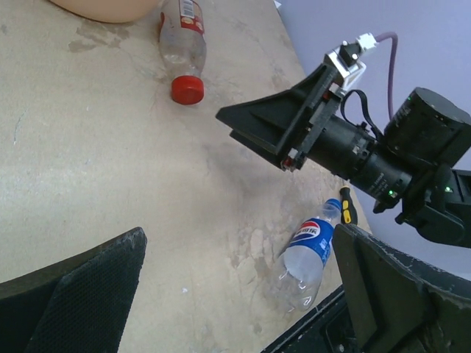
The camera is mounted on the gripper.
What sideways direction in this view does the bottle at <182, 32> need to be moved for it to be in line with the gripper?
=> right
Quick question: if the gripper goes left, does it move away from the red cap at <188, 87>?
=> nope
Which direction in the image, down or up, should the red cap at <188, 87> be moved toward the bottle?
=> up
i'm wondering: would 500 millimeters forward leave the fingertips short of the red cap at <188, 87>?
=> nope
